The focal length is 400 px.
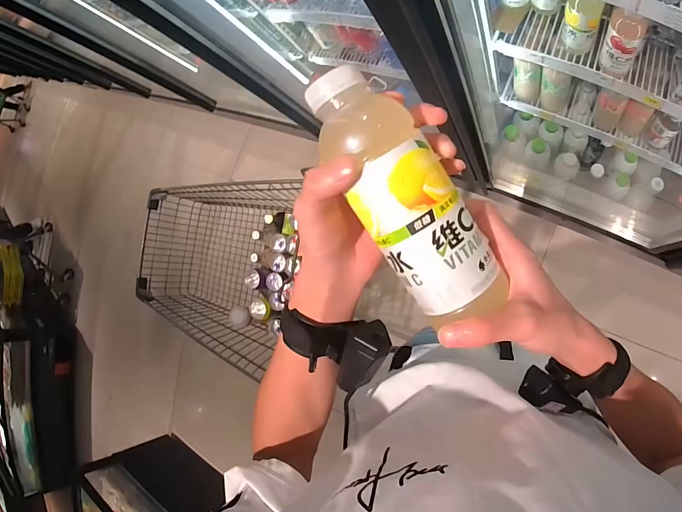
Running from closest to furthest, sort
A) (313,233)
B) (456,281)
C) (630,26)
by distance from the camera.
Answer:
(456,281), (313,233), (630,26)

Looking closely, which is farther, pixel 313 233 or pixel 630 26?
pixel 630 26

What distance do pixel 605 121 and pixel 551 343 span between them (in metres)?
0.773

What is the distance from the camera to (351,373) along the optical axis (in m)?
0.333

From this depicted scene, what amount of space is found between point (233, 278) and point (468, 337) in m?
1.227

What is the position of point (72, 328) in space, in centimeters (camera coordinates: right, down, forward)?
(-219.4, 55.2, 258.5)

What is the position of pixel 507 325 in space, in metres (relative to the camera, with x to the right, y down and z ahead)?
(0.104, 0.045, 0.231)

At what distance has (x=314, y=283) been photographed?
1.004 feet

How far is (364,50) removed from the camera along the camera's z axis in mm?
1075

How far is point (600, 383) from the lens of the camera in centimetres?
25.4

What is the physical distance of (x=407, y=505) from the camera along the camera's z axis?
206 mm

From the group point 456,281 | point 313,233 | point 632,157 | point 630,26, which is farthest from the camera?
point 632,157

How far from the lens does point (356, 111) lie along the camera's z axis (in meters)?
0.233

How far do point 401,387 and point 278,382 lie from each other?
149 millimetres

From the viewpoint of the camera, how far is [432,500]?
0.671 feet

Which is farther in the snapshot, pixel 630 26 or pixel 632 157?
pixel 632 157

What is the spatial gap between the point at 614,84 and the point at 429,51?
41.3cm

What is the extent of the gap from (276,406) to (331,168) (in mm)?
242

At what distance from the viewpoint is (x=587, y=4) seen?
459mm

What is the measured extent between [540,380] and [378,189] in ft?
0.722

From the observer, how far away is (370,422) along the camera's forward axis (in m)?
0.423

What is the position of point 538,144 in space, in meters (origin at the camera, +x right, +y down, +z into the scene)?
(0.542, -0.317, 0.970)
